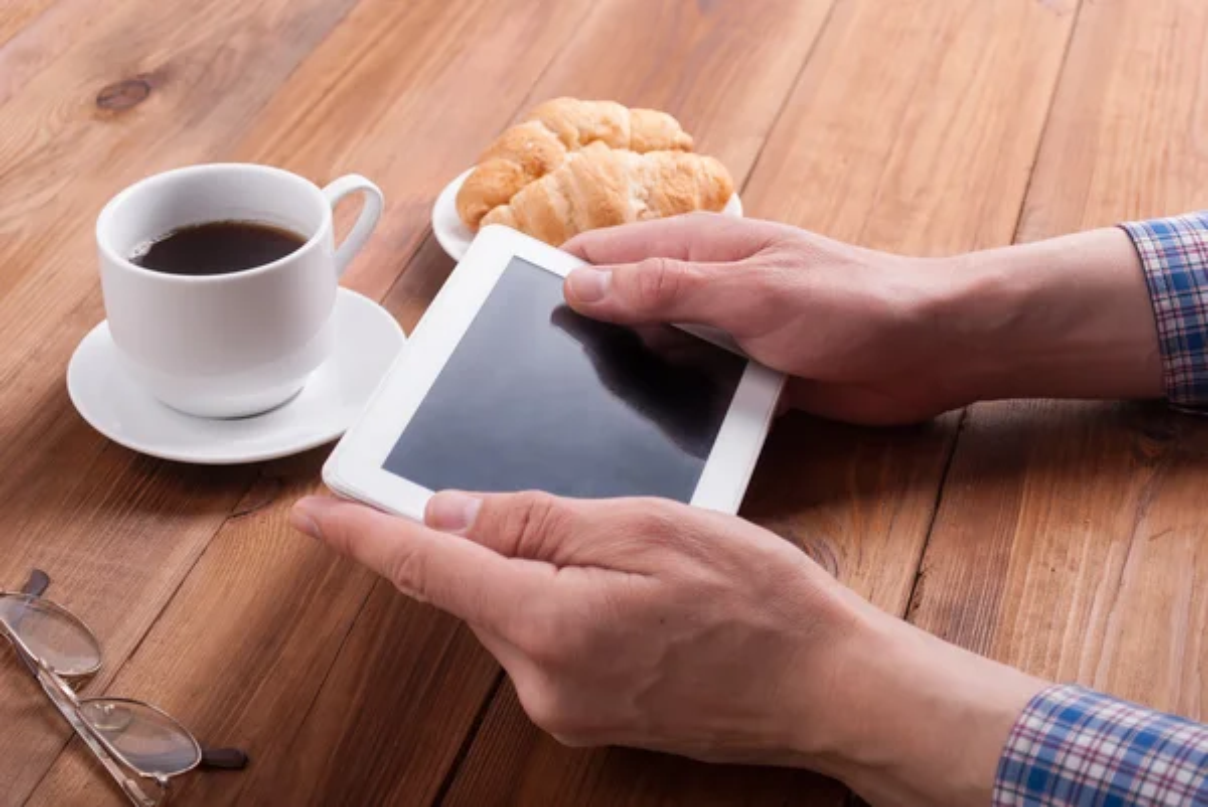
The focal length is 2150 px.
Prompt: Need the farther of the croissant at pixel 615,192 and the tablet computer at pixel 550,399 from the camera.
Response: The croissant.

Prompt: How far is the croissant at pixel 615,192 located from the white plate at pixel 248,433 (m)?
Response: Approx. 0.216 meters.

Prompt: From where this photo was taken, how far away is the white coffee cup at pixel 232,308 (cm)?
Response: Approx. 86.1 centimeters.

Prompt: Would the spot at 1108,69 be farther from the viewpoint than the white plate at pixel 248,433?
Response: Yes.

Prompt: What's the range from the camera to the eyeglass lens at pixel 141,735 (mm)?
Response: Approx. 789 millimeters.

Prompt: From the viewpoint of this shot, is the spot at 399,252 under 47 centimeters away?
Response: No.

